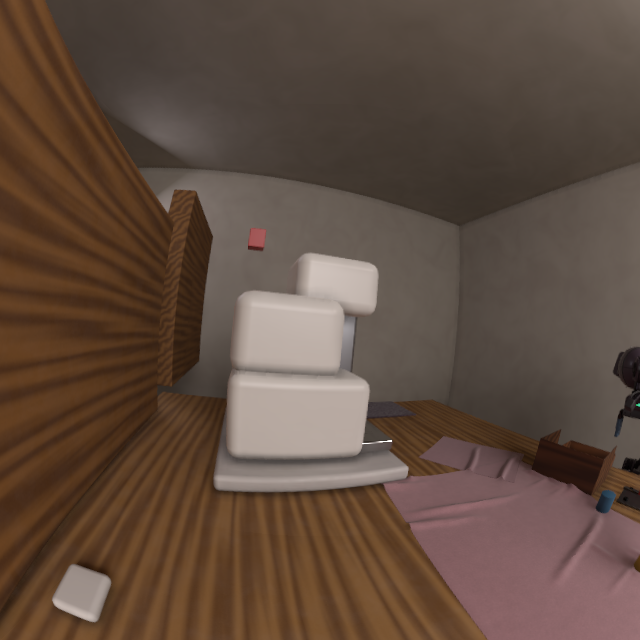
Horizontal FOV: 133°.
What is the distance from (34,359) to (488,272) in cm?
359.9

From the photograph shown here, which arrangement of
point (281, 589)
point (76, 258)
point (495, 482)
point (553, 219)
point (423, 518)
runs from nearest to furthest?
1. point (281, 589)
2. point (76, 258)
3. point (423, 518)
4. point (495, 482)
5. point (553, 219)

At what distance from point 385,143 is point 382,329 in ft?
6.295

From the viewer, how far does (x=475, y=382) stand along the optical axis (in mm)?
2870

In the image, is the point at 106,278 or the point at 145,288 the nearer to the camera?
the point at 106,278

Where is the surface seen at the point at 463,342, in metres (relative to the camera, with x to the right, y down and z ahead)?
(1.820, 0.285, 3.164)

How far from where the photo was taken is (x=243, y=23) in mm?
801

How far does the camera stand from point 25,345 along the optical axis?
25.5 cm

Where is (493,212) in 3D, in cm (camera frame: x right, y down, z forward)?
(209.9, -130.0, 269.9)

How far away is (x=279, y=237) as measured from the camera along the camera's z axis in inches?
106.47

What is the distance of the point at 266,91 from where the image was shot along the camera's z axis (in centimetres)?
139.6

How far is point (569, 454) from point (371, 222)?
2.892 metres

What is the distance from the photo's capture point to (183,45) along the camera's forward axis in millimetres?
883

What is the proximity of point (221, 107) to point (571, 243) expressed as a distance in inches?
125.06

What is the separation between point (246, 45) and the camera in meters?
0.970

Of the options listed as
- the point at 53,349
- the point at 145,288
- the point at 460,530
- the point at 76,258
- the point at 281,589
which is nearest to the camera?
the point at 281,589

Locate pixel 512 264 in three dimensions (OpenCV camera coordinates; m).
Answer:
(2.100, -0.605, 2.455)

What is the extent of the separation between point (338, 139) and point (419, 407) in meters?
2.112

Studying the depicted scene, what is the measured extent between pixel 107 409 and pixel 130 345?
9.25 inches

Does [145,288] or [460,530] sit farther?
[145,288]

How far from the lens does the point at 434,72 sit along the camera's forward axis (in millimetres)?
1058

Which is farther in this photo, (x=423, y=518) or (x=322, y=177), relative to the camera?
(x=322, y=177)

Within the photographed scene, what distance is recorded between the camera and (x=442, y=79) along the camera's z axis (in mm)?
1097
